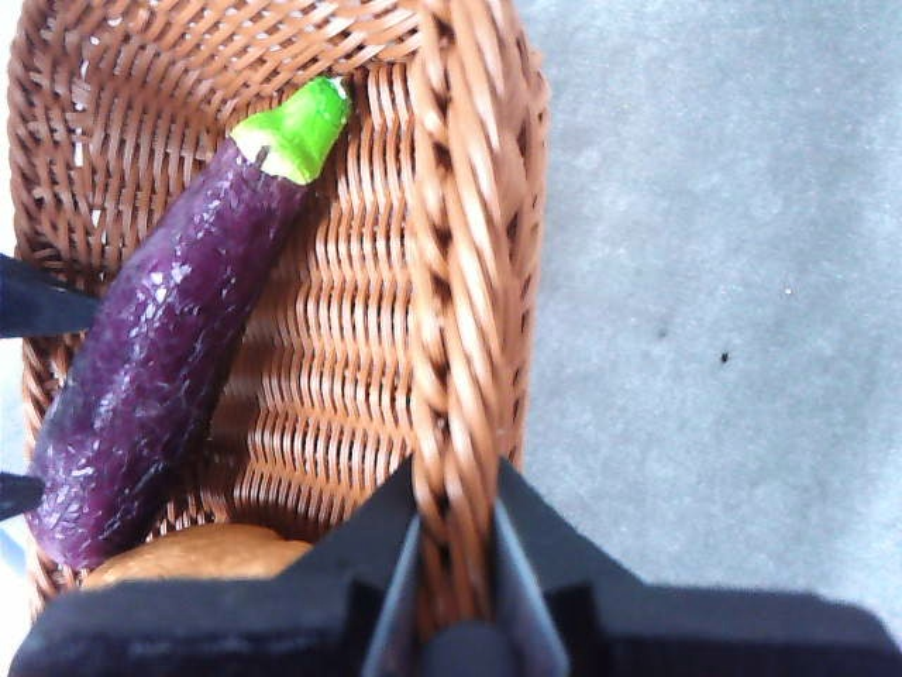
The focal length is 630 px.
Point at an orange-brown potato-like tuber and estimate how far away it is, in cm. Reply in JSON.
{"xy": [198, 556], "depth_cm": 17.3}
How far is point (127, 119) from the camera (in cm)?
23.3
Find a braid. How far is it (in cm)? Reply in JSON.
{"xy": [451, 523], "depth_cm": 9.9}
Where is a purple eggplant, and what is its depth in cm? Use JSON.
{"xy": [157, 366], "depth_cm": 18.4}
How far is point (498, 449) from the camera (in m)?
0.10
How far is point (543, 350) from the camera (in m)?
0.28
